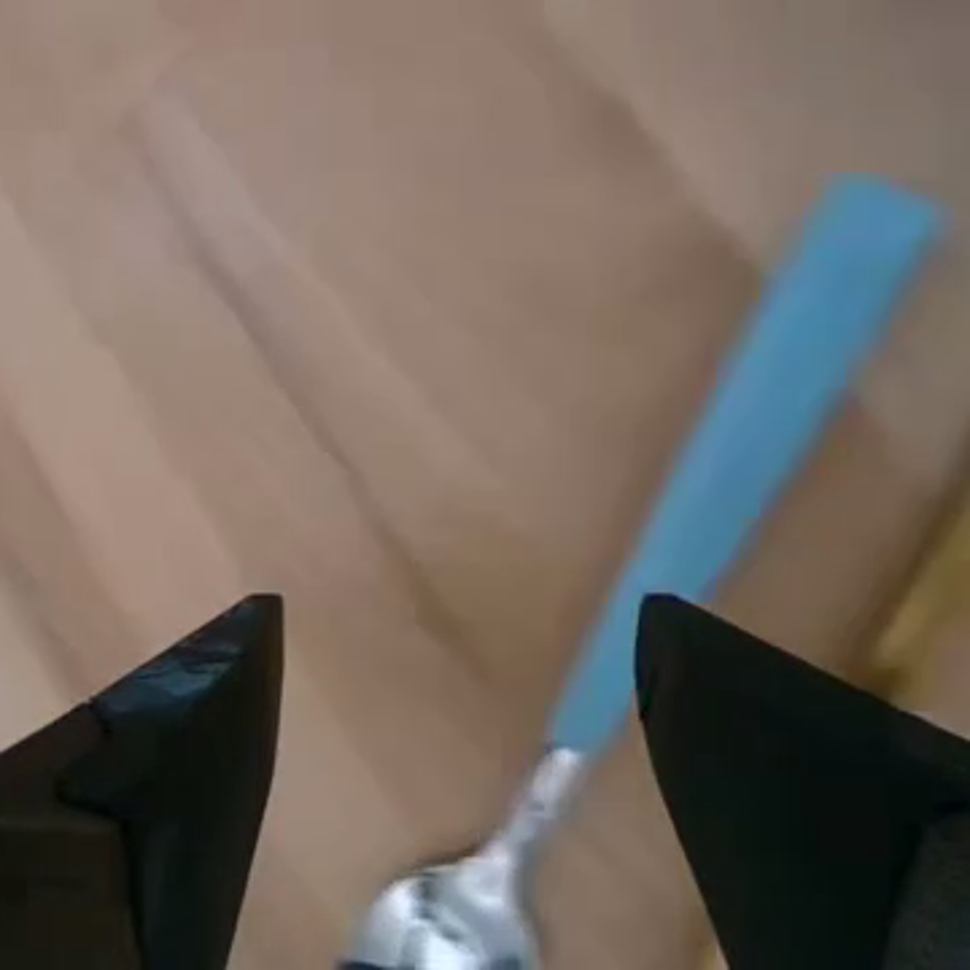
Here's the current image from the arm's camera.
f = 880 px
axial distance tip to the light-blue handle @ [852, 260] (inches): 0.9
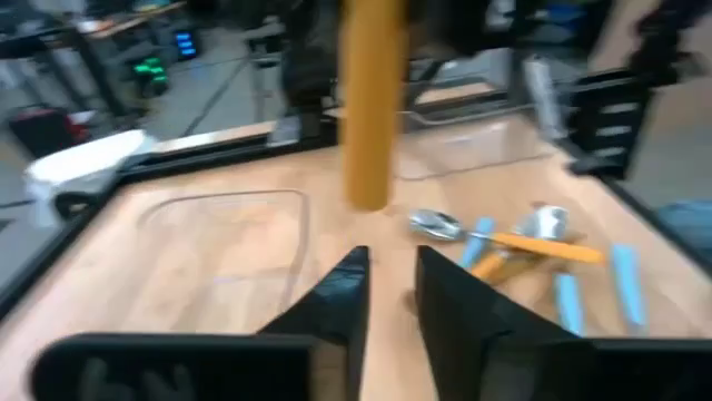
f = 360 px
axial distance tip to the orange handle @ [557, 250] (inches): 8.5
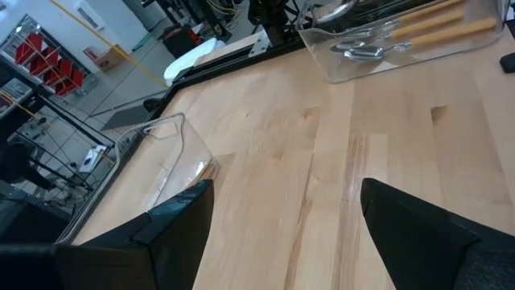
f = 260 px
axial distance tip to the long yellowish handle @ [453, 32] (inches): 11.7
